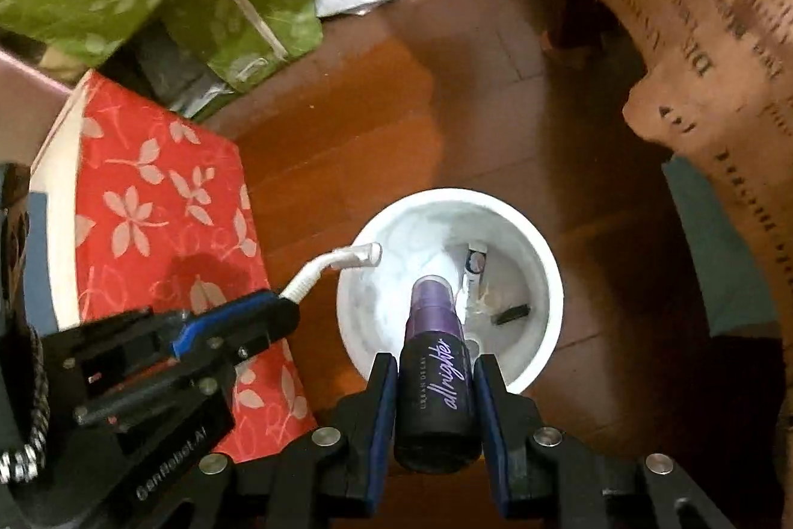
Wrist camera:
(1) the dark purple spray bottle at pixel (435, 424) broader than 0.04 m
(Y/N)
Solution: N
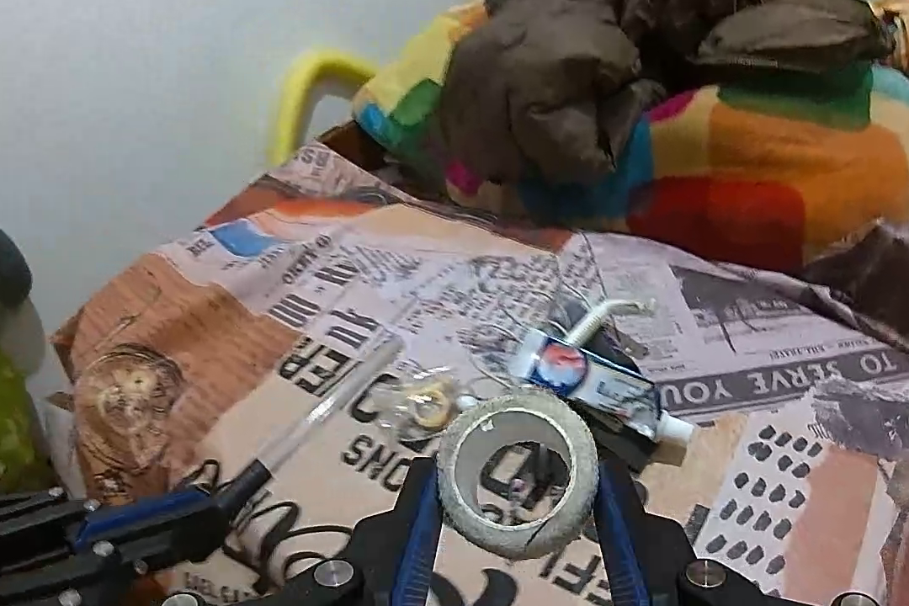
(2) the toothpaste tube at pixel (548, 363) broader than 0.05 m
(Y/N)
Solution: N
